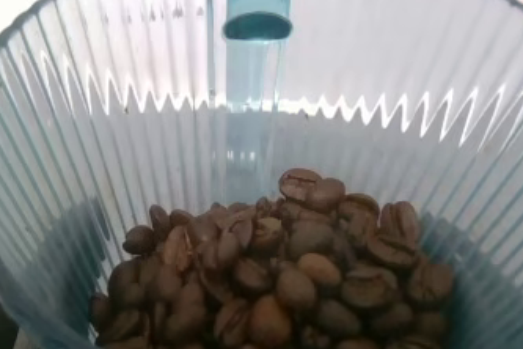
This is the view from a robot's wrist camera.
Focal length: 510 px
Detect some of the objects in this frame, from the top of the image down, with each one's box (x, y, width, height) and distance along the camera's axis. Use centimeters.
- brown coffee bean: [232, 258, 41, 39]; 11.0 cm
- brown coffee bean: [405, 263, 49, 45]; 11.2 cm
- brown coffee bean: [339, 267, 61, 44]; 11.0 cm
- brown coffee bean: [275, 269, 42, 44]; 10.8 cm
- brown coffee bean: [314, 299, 47, 41]; 10.7 cm
- brown coffee bean: [214, 299, 36, 50]; 10.7 cm
- brown coffee bean: [369, 302, 44, 38]; 10.8 cm

